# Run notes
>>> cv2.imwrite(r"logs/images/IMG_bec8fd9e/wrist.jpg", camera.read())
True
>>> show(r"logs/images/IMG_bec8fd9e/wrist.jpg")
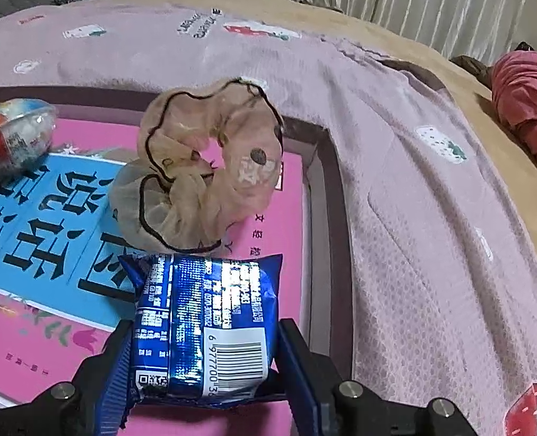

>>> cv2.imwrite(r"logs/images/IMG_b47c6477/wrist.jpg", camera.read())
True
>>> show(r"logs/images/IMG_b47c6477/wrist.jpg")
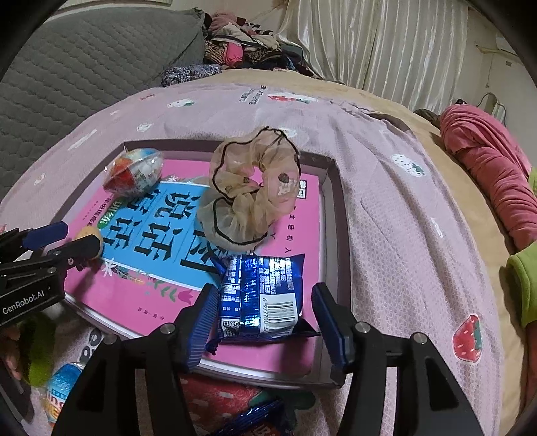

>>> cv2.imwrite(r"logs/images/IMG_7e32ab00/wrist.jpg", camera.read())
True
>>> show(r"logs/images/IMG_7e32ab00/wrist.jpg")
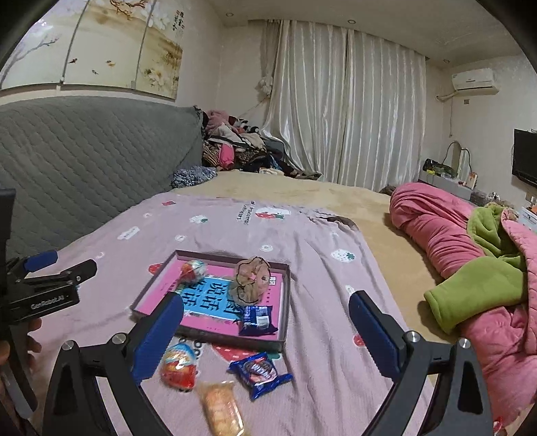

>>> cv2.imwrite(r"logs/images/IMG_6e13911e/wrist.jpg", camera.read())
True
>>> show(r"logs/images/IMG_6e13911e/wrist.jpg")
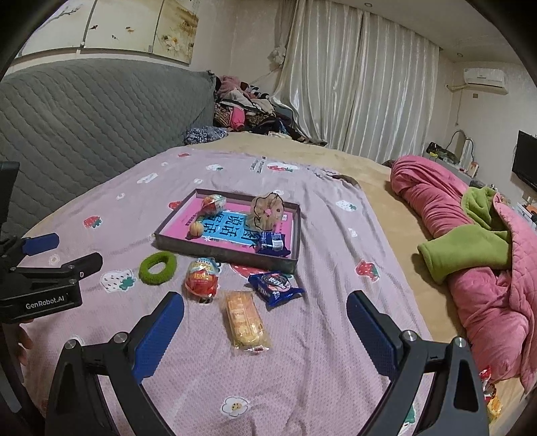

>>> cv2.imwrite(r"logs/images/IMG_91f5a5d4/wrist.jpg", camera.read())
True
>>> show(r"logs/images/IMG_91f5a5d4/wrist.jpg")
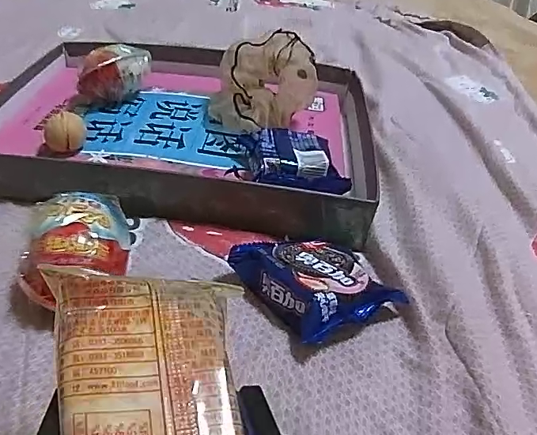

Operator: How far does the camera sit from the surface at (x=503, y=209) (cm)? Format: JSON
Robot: {"answer_cm": 35.7}
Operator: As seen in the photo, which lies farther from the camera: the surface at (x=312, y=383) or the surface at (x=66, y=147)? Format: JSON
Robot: {"answer": "surface at (x=66, y=147)"}
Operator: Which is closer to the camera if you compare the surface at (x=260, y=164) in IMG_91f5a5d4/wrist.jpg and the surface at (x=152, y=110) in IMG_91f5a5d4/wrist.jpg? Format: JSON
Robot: {"answer": "surface at (x=260, y=164) in IMG_91f5a5d4/wrist.jpg"}
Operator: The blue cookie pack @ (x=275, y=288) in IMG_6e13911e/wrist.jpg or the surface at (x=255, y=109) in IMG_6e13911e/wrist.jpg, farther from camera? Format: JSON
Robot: {"answer": "surface at (x=255, y=109) in IMG_6e13911e/wrist.jpg"}
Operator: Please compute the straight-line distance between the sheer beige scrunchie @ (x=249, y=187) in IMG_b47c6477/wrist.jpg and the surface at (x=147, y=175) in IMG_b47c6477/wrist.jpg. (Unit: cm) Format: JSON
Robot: {"answer_cm": 11.8}
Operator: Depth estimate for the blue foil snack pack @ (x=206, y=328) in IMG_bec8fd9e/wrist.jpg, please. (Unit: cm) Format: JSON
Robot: {"answer_cm": 10.4}
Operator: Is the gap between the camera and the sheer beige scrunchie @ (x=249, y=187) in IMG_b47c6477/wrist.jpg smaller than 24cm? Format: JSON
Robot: {"answer": true}
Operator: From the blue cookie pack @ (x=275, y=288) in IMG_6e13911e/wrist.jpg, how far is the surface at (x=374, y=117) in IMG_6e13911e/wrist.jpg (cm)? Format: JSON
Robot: {"answer_cm": 287.7}
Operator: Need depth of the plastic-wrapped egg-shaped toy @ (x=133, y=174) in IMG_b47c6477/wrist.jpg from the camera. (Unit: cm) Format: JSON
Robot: {"answer_cm": 17.6}
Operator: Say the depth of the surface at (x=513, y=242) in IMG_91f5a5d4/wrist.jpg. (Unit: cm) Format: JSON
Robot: {"answer_cm": 32.1}
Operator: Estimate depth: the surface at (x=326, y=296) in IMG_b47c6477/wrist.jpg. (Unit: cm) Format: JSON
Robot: {"answer_cm": 8.9}
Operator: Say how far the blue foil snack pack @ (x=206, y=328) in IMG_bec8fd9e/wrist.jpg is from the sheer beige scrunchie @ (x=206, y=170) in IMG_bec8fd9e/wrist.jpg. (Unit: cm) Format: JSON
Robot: {"answer_cm": 8.6}
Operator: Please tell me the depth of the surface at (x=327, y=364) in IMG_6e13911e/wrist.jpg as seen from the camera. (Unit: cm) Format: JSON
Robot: {"answer_cm": 23.9}
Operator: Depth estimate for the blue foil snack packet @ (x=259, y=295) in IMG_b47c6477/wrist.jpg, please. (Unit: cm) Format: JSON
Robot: {"answer_cm": 12.1}
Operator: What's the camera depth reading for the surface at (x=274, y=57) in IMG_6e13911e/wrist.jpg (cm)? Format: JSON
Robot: {"answer_cm": 197.3}
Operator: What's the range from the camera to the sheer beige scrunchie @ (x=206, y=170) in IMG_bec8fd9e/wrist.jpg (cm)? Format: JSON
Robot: {"answer_cm": 16.3}
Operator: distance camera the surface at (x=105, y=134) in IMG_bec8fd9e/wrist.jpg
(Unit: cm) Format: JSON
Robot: {"answer_cm": 22.6}
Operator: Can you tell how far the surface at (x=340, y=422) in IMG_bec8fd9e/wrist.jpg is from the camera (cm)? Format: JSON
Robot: {"answer_cm": 6.6}
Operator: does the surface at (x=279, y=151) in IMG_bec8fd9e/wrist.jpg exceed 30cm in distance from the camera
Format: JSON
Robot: {"answer": false}
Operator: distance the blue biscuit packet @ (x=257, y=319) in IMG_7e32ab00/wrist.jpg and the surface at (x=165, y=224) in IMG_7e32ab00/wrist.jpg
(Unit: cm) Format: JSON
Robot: {"answer_cm": 53.0}
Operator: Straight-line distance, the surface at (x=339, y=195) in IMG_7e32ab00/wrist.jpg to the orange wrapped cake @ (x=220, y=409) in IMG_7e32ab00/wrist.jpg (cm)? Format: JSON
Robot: {"answer_cm": 129.4}
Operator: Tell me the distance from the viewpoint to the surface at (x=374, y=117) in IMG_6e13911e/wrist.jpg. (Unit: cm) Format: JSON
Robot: {"answer_cm": 217.4}
